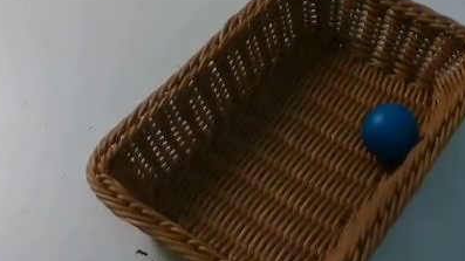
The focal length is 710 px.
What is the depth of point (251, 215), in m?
0.522
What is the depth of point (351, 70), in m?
0.615
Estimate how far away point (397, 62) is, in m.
0.610
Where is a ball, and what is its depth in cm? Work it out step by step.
Position in the image: (390, 131)
Edge pixels: (370, 151), (411, 111)
Apparent size = sqrt((411 - 370)**2 + (151 - 111)**2) = 57 px
Physical size ~ 4.3 cm
Depth = focal length * physical size / apparent size = 710 * 4.3 / 57 = 53.6 cm
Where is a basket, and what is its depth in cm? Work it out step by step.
Position in the image: (183, 125)
Edge pixels: (194, 55), (409, 200)
Apparent size = sqrt((409 - 194)**2 + (200 - 55)**2) = 259 px
Physical size ~ 19.2 cm
Depth = focal length * physical size / apparent size = 710 * 19.2 / 259 = 52.6 cm
